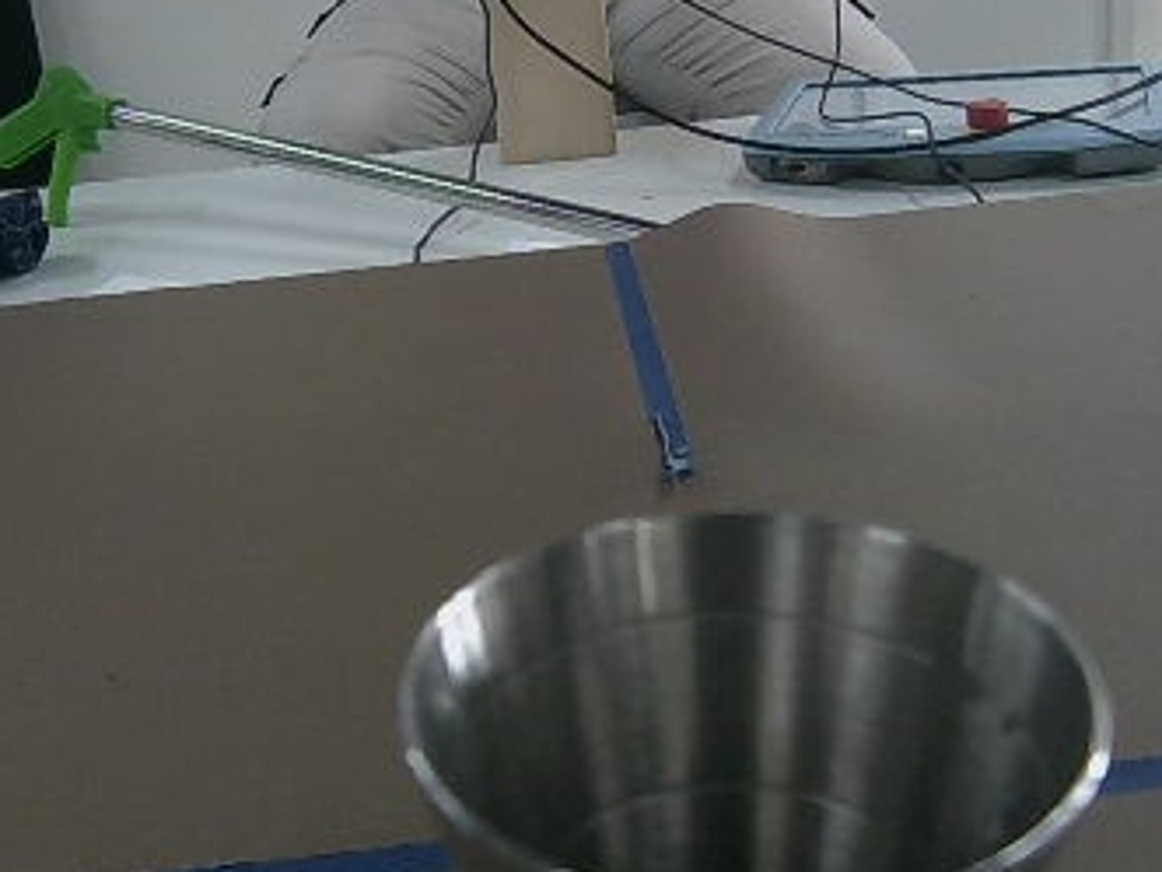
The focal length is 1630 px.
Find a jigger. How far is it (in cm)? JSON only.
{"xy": [757, 768], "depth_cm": 22.6}
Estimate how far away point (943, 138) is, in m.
1.110
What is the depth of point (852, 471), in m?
0.455
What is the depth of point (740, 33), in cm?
152.8
